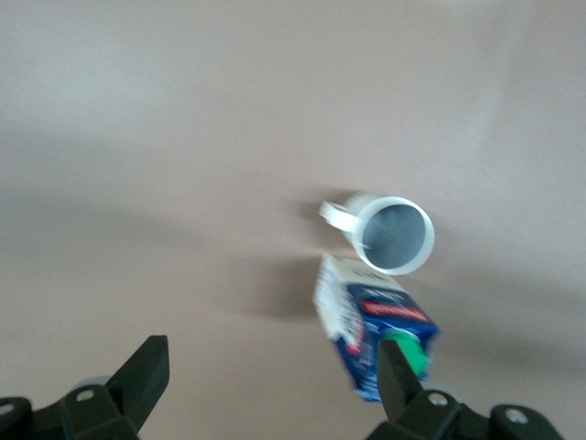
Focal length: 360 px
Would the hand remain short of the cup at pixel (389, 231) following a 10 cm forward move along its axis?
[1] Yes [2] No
[1] Yes
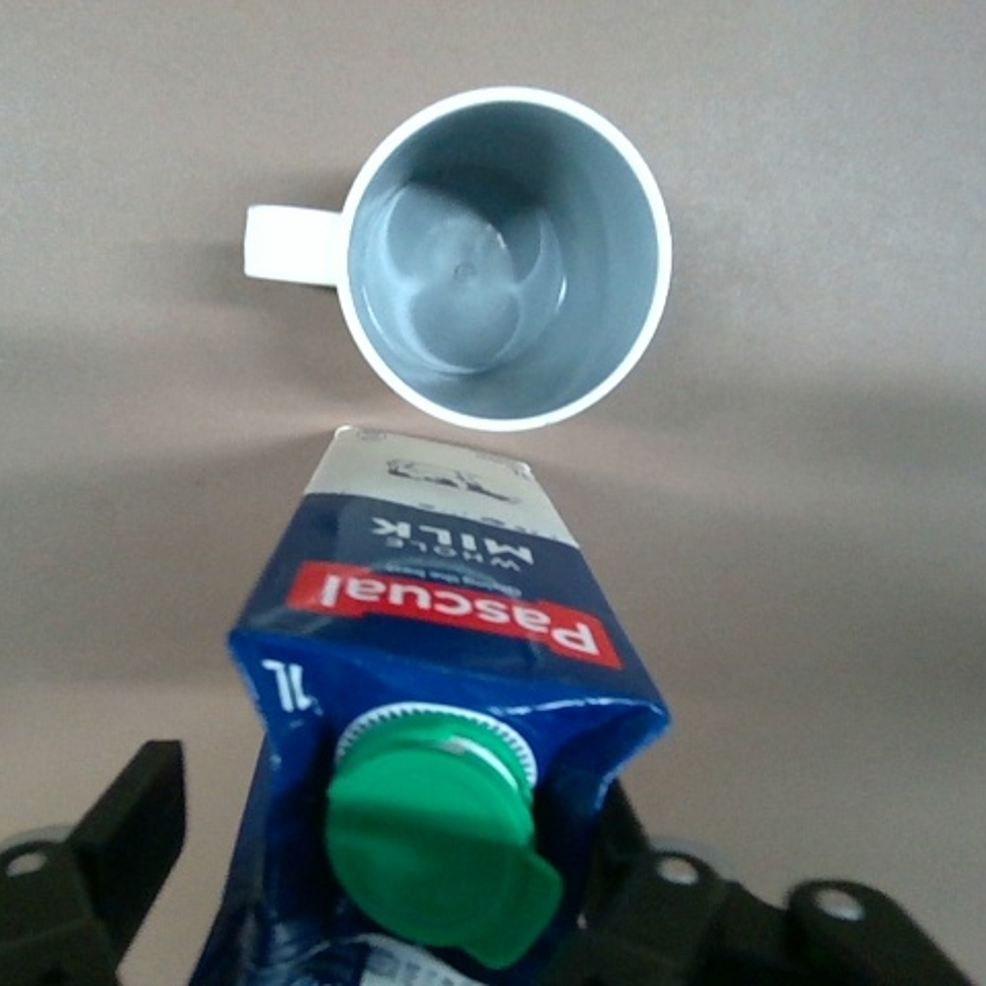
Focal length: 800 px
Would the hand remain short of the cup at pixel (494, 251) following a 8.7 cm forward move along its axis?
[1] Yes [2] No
[1] Yes
